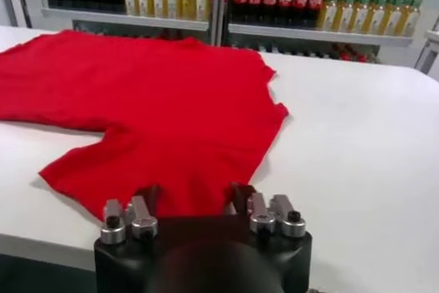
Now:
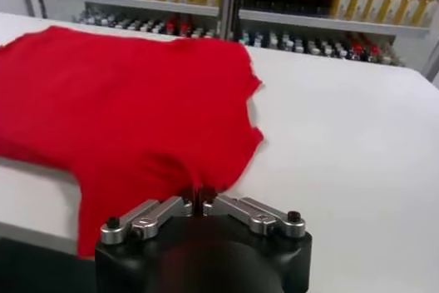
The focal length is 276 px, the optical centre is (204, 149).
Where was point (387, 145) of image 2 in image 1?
[405, 133]
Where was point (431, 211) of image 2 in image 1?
out of view
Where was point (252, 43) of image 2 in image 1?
hidden
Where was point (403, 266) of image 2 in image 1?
out of view
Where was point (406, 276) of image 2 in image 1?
out of view
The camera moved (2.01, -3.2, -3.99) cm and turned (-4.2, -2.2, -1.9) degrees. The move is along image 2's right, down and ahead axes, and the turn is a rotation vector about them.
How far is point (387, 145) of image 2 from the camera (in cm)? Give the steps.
Same point in image 1: (405, 133)
Lens distortion: small
With the camera's turn undone = (405, 133) rotated by (4.2, 2.2, 1.9) degrees = (424, 119)
Disparity in x = 424 − 387 = 37 px
Pixels from centre = 424 − 204 = 220 px
Depth = (focal length × move right − pixels from centre × move ahead) / disparity = (276 × 2.01 − 220 × (-3.99)) / 37 = (554.76 − (-877.8)) / 37 = 1432.56 / 37 = 38.7 cm
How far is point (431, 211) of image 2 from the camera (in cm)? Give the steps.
Same point in image 1: out of view, so can't triangulate
Estimated depth ≈ 29.3 cm
